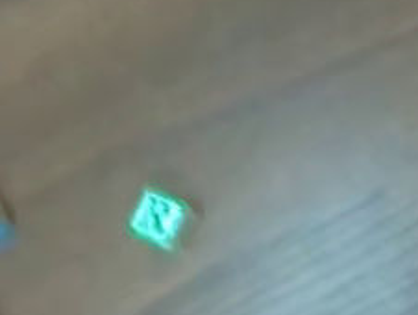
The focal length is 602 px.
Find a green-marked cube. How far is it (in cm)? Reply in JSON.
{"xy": [159, 217], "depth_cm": 34.5}
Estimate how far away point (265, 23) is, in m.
0.40
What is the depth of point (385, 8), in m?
0.38
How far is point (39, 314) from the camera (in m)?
0.37
